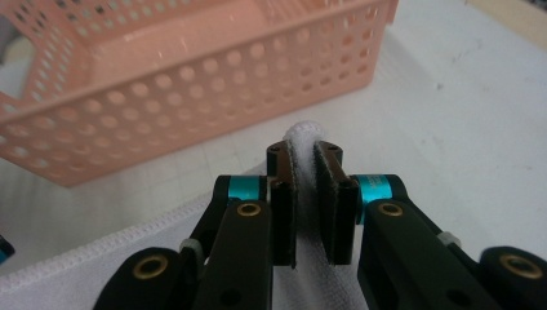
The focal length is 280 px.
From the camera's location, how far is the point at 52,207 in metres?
0.22

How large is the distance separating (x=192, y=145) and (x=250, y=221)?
0.574 feet

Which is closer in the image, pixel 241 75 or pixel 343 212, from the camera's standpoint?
pixel 343 212

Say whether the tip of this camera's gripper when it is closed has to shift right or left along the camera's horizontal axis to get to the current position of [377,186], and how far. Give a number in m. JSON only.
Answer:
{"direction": "right", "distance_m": 0.022}

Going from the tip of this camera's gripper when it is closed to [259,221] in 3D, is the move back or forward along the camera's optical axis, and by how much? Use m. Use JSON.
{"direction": "back", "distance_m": 0.047}

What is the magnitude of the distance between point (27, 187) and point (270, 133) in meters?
0.21

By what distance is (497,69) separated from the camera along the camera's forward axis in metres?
0.23

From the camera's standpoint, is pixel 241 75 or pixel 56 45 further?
pixel 56 45

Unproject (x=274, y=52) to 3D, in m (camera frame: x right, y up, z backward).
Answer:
(0.001, 0.065, -0.180)

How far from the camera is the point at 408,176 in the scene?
187mm

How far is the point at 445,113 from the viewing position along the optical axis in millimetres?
210

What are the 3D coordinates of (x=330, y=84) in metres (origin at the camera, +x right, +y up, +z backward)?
(0.045, 0.054, -0.218)

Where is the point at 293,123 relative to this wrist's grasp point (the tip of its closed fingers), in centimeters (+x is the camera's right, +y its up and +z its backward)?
(0.7, 3.2, -11.2)

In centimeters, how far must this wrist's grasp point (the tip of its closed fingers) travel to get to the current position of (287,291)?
6.5

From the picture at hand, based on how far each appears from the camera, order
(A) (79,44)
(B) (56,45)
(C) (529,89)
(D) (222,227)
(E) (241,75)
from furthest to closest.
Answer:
(A) (79,44)
(B) (56,45)
(C) (529,89)
(E) (241,75)
(D) (222,227)

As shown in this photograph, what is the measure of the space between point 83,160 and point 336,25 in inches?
7.93

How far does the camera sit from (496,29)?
25.1 cm

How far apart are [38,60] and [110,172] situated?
0.419ft

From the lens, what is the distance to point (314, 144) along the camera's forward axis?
0.383ft

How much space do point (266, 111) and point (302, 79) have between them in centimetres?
3.7

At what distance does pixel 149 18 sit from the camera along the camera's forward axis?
0.33m

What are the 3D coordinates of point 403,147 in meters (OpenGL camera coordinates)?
(0.092, 0.005, -0.199)

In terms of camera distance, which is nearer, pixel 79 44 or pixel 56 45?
pixel 56 45

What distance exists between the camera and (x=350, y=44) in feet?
0.64

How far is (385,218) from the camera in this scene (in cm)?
6.6

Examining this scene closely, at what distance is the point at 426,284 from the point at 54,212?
0.839 feet

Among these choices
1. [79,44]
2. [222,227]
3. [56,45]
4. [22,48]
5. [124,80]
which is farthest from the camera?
[22,48]
